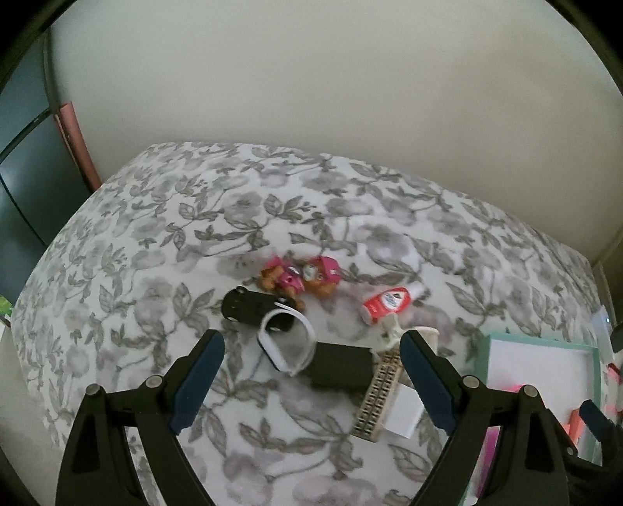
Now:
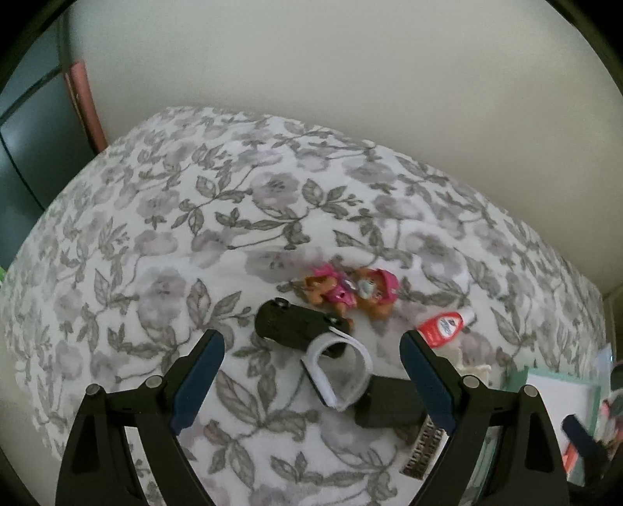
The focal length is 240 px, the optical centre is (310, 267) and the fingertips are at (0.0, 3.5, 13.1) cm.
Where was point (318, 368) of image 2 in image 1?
[267, 337]
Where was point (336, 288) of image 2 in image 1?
[283, 274]
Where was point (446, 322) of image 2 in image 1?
[390, 296]
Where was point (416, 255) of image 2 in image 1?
[361, 243]
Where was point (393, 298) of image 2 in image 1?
[335, 278]
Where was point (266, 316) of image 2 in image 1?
[230, 302]
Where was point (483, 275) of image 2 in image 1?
[433, 253]
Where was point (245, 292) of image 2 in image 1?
[217, 289]
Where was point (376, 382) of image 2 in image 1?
[321, 348]
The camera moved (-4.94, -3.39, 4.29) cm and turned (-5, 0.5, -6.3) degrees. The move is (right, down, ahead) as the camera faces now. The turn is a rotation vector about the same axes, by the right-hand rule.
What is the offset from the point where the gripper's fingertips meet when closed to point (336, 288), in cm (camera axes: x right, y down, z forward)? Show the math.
Match in image 1: (283, 274)
Lens distortion: small
With the camera's turn undone = (283, 274) rotated by (5, -0.5, 6.3) degrees = (281, 250)
Disparity in x = 281 − 336 = -55 px
Pixels from centre = 281 − 310 = -29 px
Depth = (focal length × move right − pixels from centre × move ahead) / disparity = (240 × (-4.94) − (-29) × 4.29) / (-55) = (-1185.6 − (-124.41)) / (-55) = -1061.19 / (-55) = 19.3 cm
Right of the camera = (x − centre x) × depth / focal length = (336 − 310) × 19.3 / 240 = 2.1 cm
Down from the camera = (y − centre y) × depth / focal length = (288 − 267) × 19.3 / 240 = 1.7 cm
Offset = (right, down, depth) − fingertips = (2.1, 1.7, 19.3) − (0.0, 3.5, 13.1) = (2.1, -1.8, 6.2) cm
Between the fingers? no
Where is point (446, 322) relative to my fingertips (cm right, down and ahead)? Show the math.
Match in image 1: (390, 296)
Lens distortion: too large to triangulate
Depth ≈ 19.3 cm
Right of the camera ≈ 12.6 cm
Down from the camera ≈ 5.1 cm
Offset = (right, down, depth) − fingertips = (12.6, 5.1, 19.3) − (0.0, 3.5, 13.1) = (12.6, 1.6, 6.2) cm
Between the fingers? no
